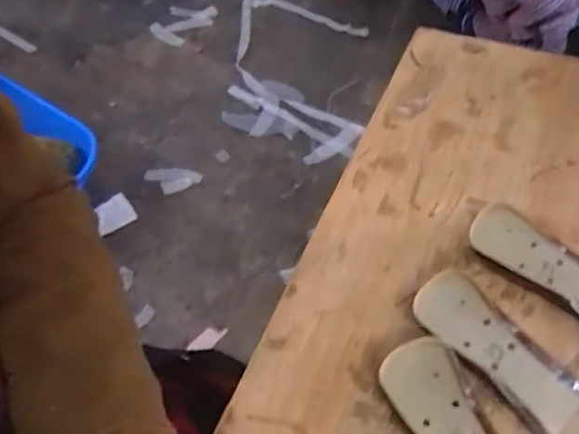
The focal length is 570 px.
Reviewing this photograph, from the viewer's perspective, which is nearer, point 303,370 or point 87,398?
point 87,398

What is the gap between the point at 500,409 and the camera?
330mm

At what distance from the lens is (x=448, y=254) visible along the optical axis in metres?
0.399

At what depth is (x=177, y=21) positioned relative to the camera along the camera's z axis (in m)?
1.765

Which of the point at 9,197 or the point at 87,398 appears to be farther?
the point at 9,197

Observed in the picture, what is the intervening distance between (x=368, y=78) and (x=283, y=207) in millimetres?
449

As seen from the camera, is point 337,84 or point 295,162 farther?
point 337,84

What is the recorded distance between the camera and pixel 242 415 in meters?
0.351

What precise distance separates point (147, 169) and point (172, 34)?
531 millimetres

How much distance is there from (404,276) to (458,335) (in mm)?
61

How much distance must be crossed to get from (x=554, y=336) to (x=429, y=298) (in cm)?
8.4

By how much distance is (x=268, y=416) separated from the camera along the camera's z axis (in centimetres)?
35.0

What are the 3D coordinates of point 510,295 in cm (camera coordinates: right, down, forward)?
(14.9, 5.3, 37.6)

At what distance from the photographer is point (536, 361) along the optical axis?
34.3 cm

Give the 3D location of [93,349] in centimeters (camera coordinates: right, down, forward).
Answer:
(-8.4, 5.7, 26.4)

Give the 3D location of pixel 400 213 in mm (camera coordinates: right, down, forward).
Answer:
(83, -2, 425)

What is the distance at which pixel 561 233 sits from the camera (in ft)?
1.329

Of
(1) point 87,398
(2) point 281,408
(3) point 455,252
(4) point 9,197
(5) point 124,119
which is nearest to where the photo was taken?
(1) point 87,398

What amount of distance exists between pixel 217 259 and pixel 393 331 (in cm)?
91.4

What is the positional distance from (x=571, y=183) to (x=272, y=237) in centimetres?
88.6

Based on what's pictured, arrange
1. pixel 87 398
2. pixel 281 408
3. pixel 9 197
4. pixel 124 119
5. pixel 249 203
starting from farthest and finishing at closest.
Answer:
pixel 124 119 > pixel 249 203 > pixel 281 408 > pixel 9 197 > pixel 87 398

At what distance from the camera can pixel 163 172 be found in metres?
1.436

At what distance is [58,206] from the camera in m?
0.331
